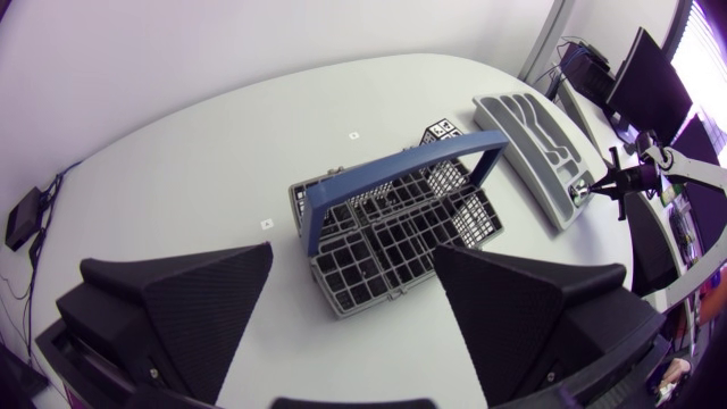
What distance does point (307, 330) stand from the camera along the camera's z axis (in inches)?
11.66

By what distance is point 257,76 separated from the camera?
57.2 centimetres

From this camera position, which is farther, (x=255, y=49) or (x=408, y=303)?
(x=255, y=49)

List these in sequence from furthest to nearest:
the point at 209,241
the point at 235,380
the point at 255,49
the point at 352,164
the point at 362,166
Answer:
the point at 255,49
the point at 352,164
the point at 209,241
the point at 235,380
the point at 362,166

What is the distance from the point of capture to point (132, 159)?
16.24 inches

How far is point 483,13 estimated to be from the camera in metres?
0.704

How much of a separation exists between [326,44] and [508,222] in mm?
590

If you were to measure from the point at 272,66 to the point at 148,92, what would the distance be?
12.51 inches

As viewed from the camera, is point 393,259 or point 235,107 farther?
point 235,107

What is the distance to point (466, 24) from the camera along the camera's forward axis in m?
0.726

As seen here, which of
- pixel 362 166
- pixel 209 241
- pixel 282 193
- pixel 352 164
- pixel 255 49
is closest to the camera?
pixel 362 166

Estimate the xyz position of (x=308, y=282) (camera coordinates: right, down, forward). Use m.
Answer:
(-0.061, 0.133, 0.333)

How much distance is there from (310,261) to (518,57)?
4.614 feet

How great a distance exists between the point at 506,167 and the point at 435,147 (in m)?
0.402

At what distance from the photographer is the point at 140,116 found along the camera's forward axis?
1.485 ft

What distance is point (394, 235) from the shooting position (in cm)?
26.6

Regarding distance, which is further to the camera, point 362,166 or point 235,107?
point 235,107

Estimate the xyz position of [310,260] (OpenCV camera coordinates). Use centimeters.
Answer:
(-3.9, 7.0, 23.0)

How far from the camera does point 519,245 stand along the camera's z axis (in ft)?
1.275

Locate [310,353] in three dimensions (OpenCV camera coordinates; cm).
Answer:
(-5.4, 21.8, 27.8)

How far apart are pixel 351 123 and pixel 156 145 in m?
0.435

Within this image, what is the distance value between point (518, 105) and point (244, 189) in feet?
2.185

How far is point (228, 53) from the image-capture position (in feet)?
1.580
